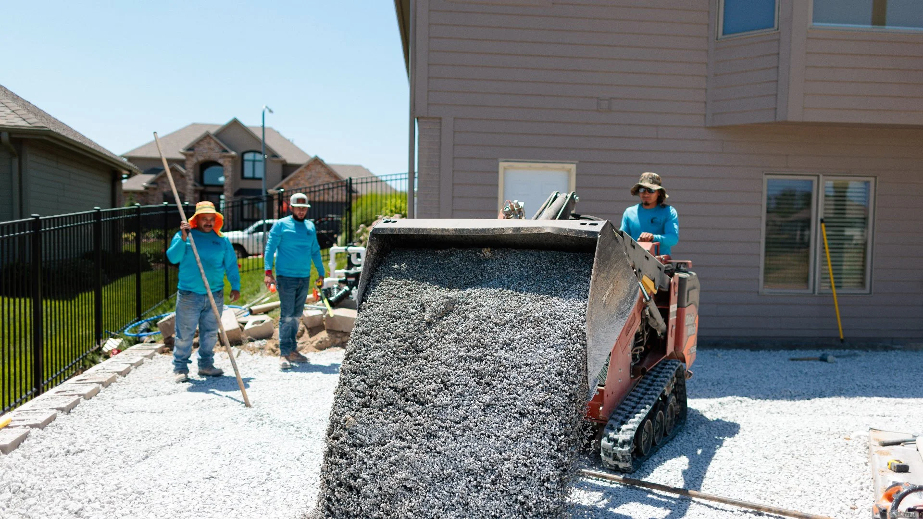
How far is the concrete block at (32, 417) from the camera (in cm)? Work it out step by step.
Edge pixels: (12, 418), (55, 418)
Real size ≈ 31.7 cm
Apparent size = 55 − 12 = 43 px
Focal length ≈ 690 px
Distance = focal length × real size ÷ apparent size = 690 × 31.7 ÷ 43 = 508.7 cm
